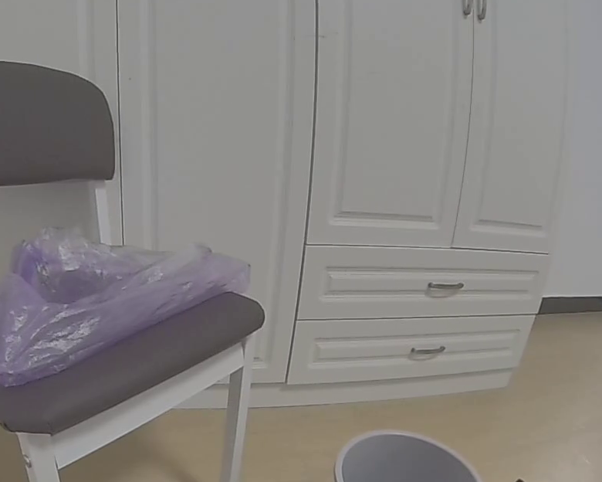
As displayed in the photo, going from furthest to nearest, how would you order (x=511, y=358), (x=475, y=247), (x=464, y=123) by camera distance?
(x=511, y=358), (x=475, y=247), (x=464, y=123)

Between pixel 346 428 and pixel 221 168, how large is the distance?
2.297ft

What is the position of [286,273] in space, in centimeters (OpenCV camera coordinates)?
(-3.1, 7.3, 92.0)

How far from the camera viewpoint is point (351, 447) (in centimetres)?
58.0

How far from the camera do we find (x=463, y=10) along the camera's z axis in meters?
0.92

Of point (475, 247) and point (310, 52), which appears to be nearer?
point (310, 52)

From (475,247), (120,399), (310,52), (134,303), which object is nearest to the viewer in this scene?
(120,399)

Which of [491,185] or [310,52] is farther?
[491,185]

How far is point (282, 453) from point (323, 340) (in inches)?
11.48

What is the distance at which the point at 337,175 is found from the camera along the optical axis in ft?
2.96

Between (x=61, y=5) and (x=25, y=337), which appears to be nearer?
(x=25, y=337)

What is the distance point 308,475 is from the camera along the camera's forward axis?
2.624 ft

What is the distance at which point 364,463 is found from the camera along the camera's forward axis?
61.7cm

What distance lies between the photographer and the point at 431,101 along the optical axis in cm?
93.8

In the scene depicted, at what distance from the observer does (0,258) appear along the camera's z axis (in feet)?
2.23

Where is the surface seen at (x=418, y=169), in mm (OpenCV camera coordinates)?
(274, -165, 966)

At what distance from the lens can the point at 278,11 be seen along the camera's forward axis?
78.2cm

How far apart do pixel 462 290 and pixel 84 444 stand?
3.309ft

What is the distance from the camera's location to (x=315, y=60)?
829mm

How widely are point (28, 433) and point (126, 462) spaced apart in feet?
1.88

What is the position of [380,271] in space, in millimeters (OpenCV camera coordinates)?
(190, 69, 996)

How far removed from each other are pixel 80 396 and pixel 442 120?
0.94 meters

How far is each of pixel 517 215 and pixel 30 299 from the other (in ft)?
3.80
